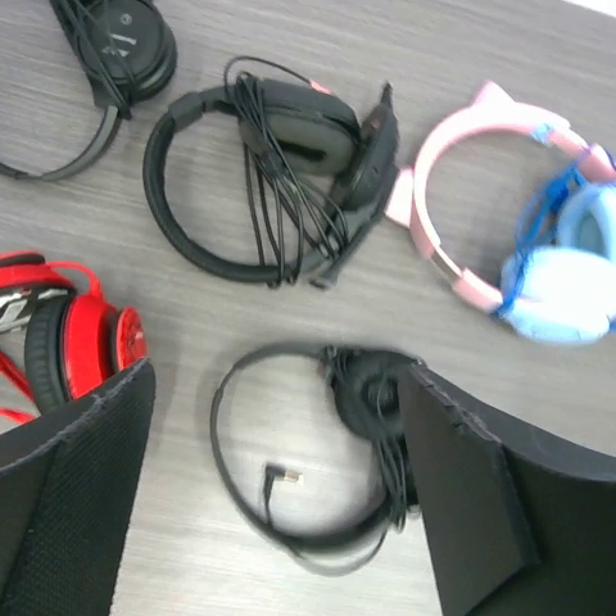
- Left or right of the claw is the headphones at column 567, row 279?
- right
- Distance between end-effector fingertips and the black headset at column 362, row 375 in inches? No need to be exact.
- approximately 9 inches
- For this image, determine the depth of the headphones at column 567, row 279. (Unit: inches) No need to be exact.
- approximately 14 inches
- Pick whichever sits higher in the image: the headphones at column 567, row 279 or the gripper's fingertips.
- the headphones at column 567, row 279
